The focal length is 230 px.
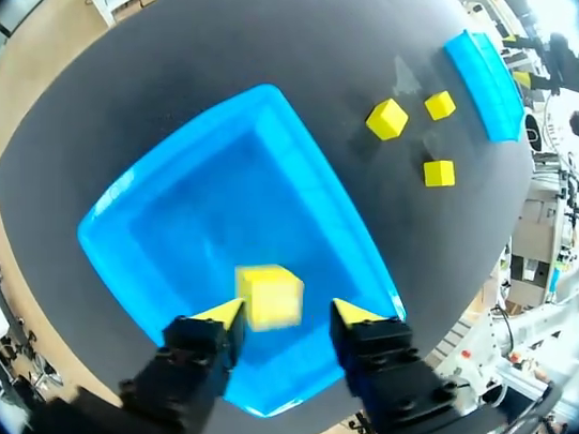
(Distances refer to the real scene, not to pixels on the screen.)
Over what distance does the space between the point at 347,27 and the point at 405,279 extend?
1.105 ft

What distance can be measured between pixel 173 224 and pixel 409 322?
32.6 centimetres

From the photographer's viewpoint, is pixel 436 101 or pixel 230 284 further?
pixel 436 101

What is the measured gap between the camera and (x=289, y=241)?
0.21 m

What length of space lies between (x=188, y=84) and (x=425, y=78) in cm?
31.9

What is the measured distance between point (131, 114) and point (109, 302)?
0.19 meters

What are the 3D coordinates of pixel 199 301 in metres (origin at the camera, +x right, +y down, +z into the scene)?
(-0.086, 0.081, 0.193)

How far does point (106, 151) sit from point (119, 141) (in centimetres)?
1.7

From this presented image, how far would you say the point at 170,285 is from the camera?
0.18 meters

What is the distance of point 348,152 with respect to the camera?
0.721ft

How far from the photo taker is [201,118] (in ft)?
0.39

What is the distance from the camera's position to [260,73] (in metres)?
0.19

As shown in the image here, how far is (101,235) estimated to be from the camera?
12.4 centimetres

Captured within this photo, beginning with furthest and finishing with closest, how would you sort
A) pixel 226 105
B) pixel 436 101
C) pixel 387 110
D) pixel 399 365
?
1. pixel 436 101
2. pixel 387 110
3. pixel 226 105
4. pixel 399 365

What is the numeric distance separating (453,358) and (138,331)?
2.419 ft

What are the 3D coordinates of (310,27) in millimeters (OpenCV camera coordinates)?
(26, -224, 196)

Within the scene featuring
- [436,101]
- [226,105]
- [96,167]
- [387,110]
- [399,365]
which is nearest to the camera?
[399,365]

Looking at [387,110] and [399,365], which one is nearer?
[399,365]

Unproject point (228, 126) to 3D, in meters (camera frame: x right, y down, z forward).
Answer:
(-0.042, -0.062, 0.143)

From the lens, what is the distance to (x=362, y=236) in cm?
15.6

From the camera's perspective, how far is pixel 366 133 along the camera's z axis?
0.735 feet

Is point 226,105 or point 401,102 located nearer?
point 226,105

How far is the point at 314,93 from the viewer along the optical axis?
20.4 cm
